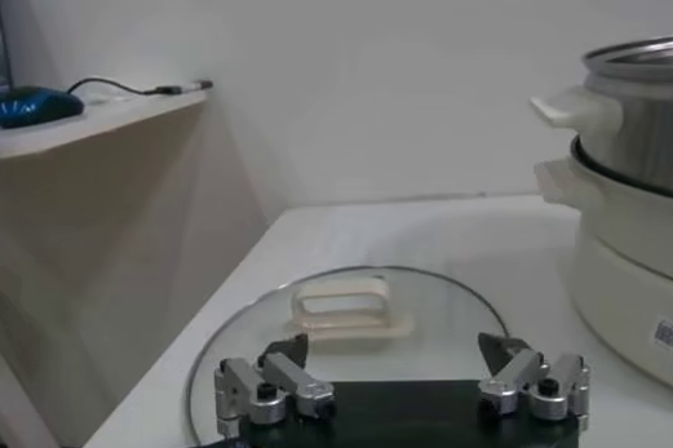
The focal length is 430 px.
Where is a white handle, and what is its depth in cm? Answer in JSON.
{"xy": [579, 109], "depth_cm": 28.1}
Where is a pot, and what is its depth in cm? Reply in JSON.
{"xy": [671, 112], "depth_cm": 23.6}
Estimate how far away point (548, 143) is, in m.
0.63
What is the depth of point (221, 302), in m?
0.49
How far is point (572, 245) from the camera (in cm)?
50.5
